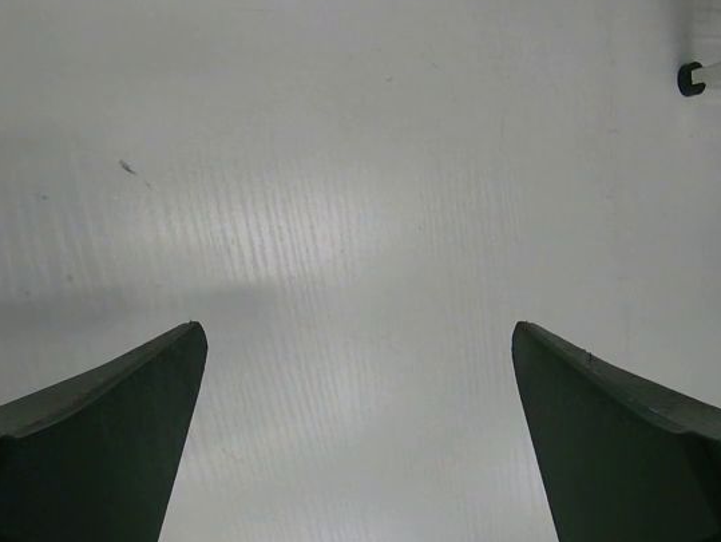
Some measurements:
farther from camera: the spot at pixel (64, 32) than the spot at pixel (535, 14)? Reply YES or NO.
NO.
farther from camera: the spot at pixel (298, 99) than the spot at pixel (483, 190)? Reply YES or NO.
NO.
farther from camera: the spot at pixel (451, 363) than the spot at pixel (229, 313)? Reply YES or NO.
YES.
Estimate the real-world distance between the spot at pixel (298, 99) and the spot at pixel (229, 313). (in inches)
4.1 inches.
